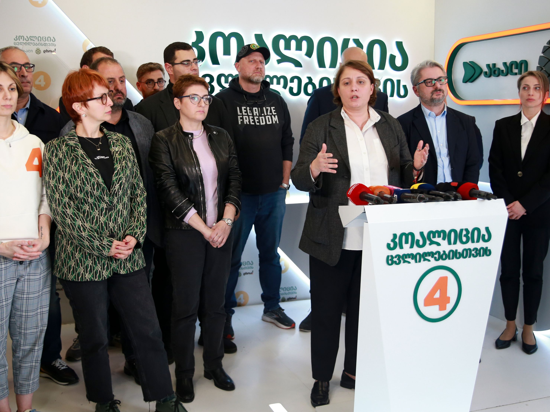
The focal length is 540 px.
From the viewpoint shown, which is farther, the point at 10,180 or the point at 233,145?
the point at 233,145

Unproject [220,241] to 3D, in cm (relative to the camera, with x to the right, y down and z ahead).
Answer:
(-29, 19, 291)

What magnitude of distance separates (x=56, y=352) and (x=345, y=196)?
2.03m

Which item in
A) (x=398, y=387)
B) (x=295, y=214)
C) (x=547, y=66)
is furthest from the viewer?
(x=295, y=214)

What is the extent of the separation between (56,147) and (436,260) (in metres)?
1.75

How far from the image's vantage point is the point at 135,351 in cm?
268

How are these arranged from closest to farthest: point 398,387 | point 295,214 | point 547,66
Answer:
point 398,387 → point 547,66 → point 295,214

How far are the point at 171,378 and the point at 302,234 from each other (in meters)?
1.18

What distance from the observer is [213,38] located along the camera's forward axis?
14.5 feet

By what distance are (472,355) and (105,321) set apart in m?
1.72

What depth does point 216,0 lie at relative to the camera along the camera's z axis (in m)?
4.41

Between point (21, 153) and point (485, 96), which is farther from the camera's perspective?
point (485, 96)

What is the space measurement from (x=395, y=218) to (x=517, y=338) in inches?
90.9

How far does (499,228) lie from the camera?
7.58 feet

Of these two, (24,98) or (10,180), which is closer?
(10,180)

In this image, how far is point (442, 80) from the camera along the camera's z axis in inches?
136

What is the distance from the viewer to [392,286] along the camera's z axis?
2201 millimetres

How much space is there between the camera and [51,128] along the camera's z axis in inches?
127

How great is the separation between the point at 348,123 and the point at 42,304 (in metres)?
1.78

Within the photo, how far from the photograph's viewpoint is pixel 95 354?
264 centimetres

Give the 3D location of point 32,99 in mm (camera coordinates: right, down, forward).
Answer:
(-1409, -620, 3226)

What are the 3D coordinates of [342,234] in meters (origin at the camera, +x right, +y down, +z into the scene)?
(0.34, 0.14, 2.70)

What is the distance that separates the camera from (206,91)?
113 inches
